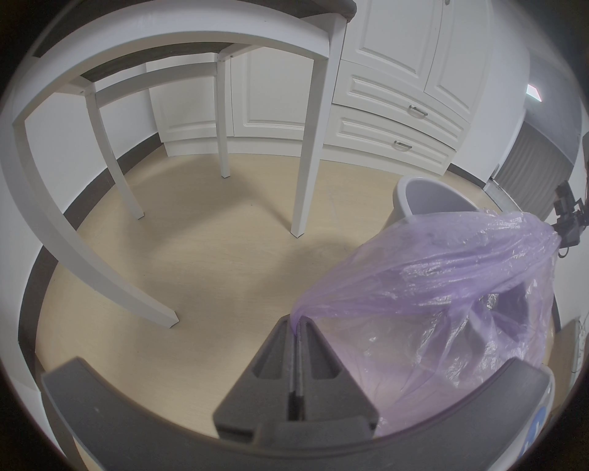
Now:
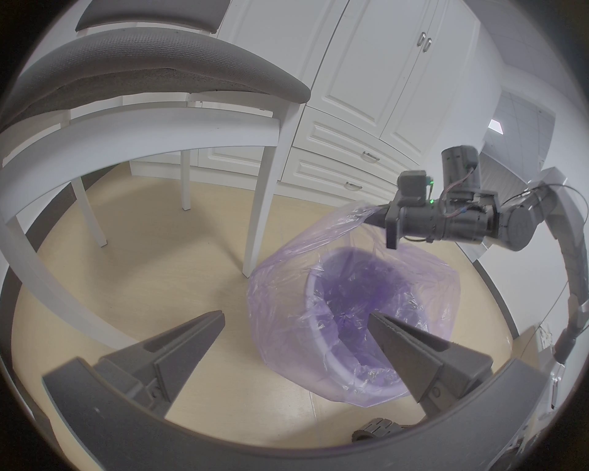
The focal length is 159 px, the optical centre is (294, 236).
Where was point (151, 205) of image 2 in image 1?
[189, 177]
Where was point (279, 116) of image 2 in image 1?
[326, 29]
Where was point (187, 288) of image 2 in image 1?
[229, 250]
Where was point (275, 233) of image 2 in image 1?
[324, 194]
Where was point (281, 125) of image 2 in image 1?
[330, 37]
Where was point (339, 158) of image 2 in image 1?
[384, 114]
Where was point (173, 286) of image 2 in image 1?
[213, 248]
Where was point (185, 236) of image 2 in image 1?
[226, 200]
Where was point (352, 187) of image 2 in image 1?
[401, 146]
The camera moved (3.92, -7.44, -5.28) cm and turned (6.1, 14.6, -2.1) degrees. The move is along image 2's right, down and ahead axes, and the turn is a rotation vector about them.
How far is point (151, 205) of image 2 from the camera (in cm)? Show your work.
Match in image 1: (189, 177)
Lens distortion: too large to triangulate
Estimated depth ≈ 48.5 cm
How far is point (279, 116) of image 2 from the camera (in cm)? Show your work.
Match in image 1: (326, 29)
Lens distortion: too large to triangulate
Estimated depth ≈ 18.7 cm
